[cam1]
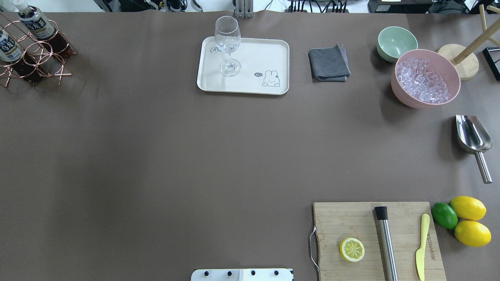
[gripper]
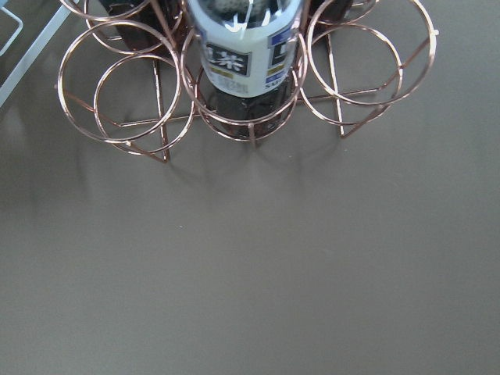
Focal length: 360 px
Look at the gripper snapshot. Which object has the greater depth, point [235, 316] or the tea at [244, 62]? point [235, 316]
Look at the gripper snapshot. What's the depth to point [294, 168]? 0.381 meters
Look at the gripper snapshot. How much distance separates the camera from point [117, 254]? 0.381 meters
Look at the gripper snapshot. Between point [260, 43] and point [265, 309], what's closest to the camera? point [260, 43]
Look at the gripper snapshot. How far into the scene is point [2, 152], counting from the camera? 0.389 meters
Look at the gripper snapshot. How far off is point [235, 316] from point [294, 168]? 0.165 meters
